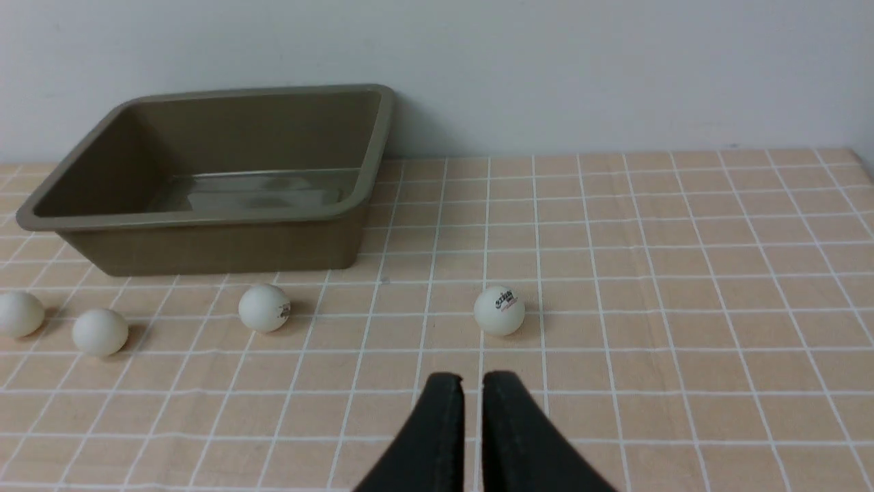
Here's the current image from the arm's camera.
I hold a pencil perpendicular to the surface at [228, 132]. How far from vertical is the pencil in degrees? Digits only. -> 85
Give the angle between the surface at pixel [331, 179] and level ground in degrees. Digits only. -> 0
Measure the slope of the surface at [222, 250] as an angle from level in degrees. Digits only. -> 74
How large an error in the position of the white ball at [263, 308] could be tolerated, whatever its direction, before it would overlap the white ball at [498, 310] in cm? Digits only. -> 15
